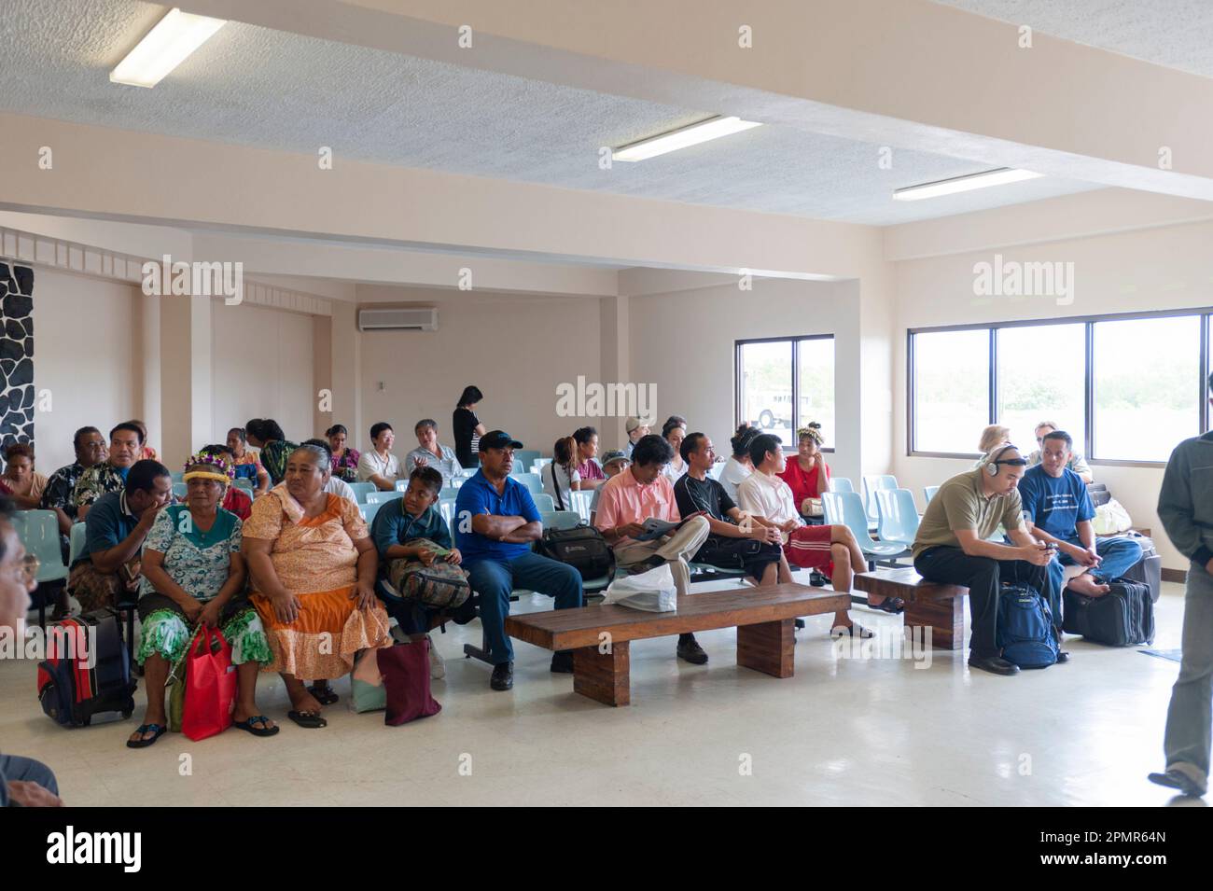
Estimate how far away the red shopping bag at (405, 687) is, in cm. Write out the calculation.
Edge pixels: (397, 642), (413, 722)
Physical span ≈ 35.2 cm
Span in pixels = √((413 - 397)² + (722 - 642)²) = 82 px
Focal length ≈ 1010 px
Distance = focal length × physical span / span in pixels = 1010 × 35.2 / 82 = 433.6 cm
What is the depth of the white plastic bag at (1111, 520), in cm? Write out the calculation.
Edge pixels: (1093, 521), (1132, 521)
Physical span ≈ 28.7 cm
Span in pixels = 1132 - 1093 = 39 px
Distance = focal length × physical span / span in pixels = 1010 × 28.7 / 39 = 743.3 cm
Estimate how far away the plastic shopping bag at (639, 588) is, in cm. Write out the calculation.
Edge pixels: (603, 593), (676, 593)
Physical span ≈ 35.0 cm
Span in pixels = 676 - 603 = 73 px
Distance = focal length × physical span / span in pixels = 1010 × 35.0 / 73 = 484.2 cm
